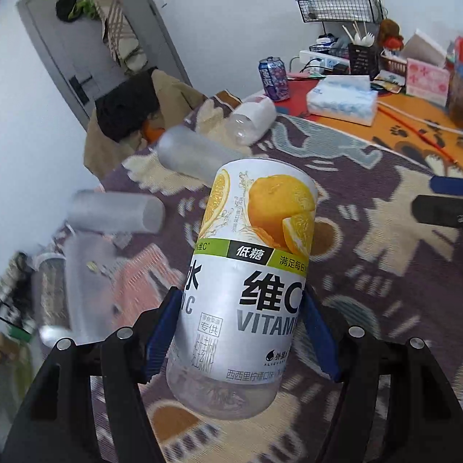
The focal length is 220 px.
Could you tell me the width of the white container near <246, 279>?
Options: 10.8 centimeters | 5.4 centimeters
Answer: 5.4 centimeters
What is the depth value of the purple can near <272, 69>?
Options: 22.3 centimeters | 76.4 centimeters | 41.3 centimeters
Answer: 41.3 centimeters
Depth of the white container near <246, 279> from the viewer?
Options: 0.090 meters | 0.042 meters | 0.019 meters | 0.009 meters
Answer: 0.090 meters
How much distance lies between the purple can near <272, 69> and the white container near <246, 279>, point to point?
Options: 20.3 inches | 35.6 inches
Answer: 20.3 inches
